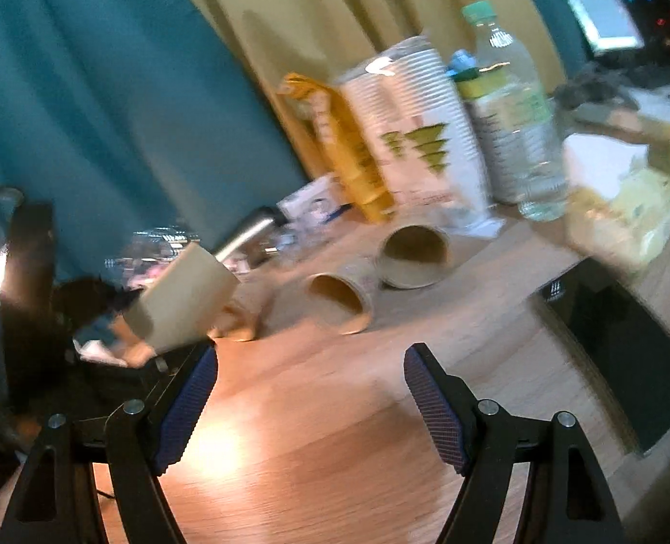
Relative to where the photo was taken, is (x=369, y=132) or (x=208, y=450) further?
(x=369, y=132)

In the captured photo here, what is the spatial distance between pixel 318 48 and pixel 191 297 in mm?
509

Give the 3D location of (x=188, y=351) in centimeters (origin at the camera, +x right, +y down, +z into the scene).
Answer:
(-9.7, 5.4, 17.7)

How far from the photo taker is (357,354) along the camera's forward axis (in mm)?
269

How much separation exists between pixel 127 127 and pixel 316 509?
2.002 ft

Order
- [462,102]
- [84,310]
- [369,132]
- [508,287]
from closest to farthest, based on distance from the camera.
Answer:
[84,310], [508,287], [462,102], [369,132]

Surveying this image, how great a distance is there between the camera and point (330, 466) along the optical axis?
0.608 ft

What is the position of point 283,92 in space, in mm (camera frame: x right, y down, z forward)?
(-77, -286, 407)

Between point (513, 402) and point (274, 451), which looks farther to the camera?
point (274, 451)

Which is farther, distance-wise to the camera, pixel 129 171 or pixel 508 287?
pixel 129 171

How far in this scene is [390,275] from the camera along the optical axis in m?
0.312

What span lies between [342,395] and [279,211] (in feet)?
1.229

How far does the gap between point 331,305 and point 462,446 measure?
26.0 centimetres

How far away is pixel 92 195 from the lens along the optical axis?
450 mm

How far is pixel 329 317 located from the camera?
1.028 ft

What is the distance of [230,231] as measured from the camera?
551 millimetres

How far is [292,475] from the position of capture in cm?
18.9

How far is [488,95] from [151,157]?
53.1cm

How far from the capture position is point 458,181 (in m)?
0.293

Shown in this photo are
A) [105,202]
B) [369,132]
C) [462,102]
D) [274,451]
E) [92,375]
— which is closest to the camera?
[92,375]

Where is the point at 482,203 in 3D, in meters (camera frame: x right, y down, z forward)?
(0.168, -0.076, 0.303)

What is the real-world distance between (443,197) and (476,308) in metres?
0.137

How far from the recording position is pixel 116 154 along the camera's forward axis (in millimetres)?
454
